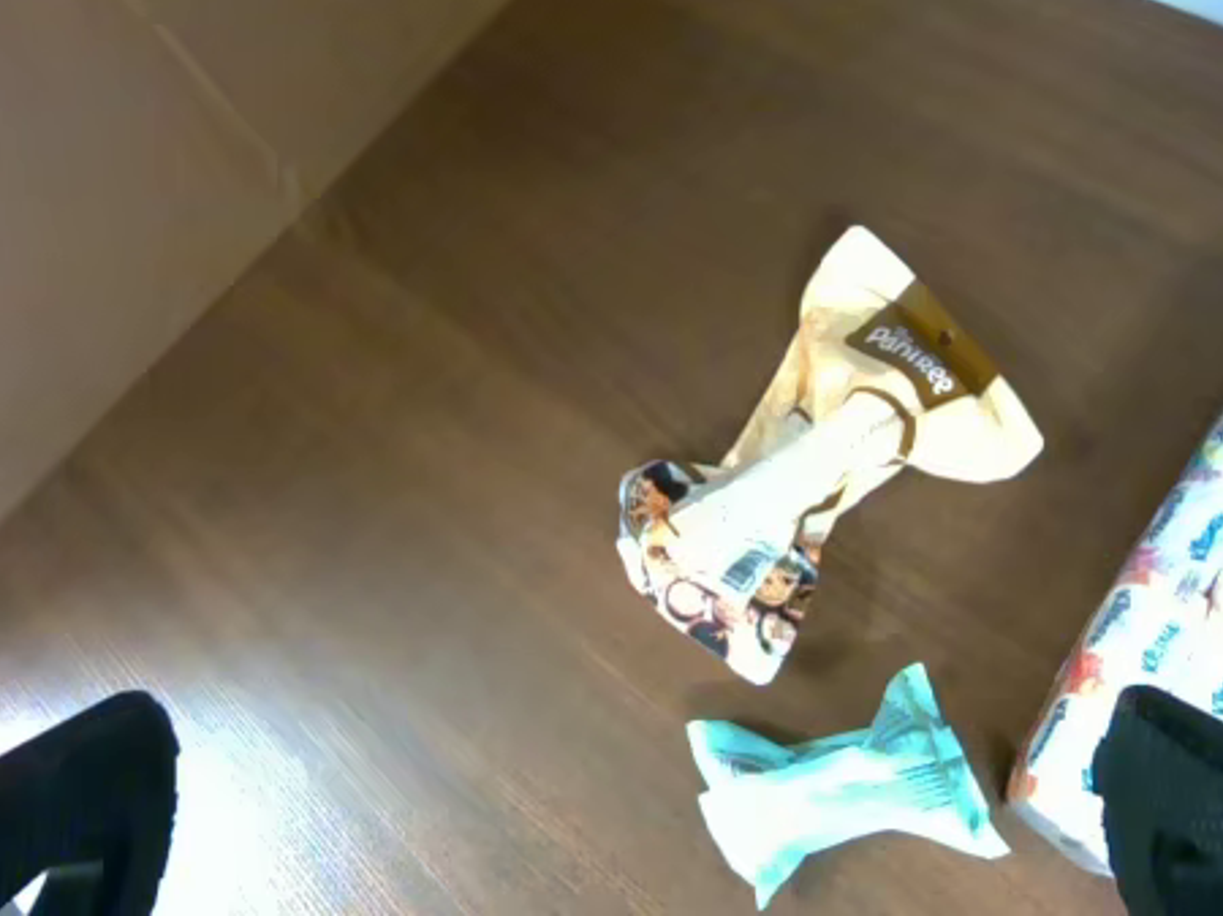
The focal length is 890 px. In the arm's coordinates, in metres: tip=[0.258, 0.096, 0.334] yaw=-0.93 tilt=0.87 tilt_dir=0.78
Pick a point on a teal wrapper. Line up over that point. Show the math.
Teal wrapper: pixel (846, 797)
Going straight down, the gripper lands at: (777, 792)
Offset right in the image ~ 0.029 m
Offset up in the image ~ -0.002 m
Image right, in the arm's axes = (cos(yaw), sin(yaw)) = (cos(-0.93), sin(-0.93)) = (0.598, -0.802)
Image up, in the arm's axes = (-sin(yaw), cos(yaw)) = (0.802, 0.598)
Move = offset right * image right + offset up * image up = 0.029 * (0.598, -0.802) + (-0.002) * (0.802, 0.598) = (0.016, -0.024) m
Goal = tip + move = (0.258, 0.096) + (0.016, -0.024) = (0.274, 0.072) m
Distance to move = sqrt(0.016**2 + (-0.024)**2) = 0.029 m
Lined up before moving (within 0.02 m)? 0.029 >= 0.02, so no
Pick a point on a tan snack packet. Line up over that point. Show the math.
Tan snack packet: pixel (846, 441)
Going straight down, the gripper lands at: (777, 792)
Offset right in the image ~ 0.039 m
Offset up in the image ~ 0.159 m
Image right, in the arm's axes = (cos(yaw), sin(yaw)) = (cos(-0.93), sin(-0.93)) = (0.598, -0.802)
Image up, in the arm's axes = (-sin(yaw), cos(yaw)) = (0.802, 0.598)
Move = offset right * image right + offset up * image up = 0.039 * (0.598, -0.802) + 0.159 * (0.802, 0.598) = (0.151, 0.064) m
Goal = tip + move = (0.258, 0.096) + (0.151, 0.064) = (0.409, 0.160) m
Distance to move = sqrt(0.151**2 + 0.064**2) = 0.164 m
Lined up before moving (within 0.02 m)? 0.164 >= 0.02, so no
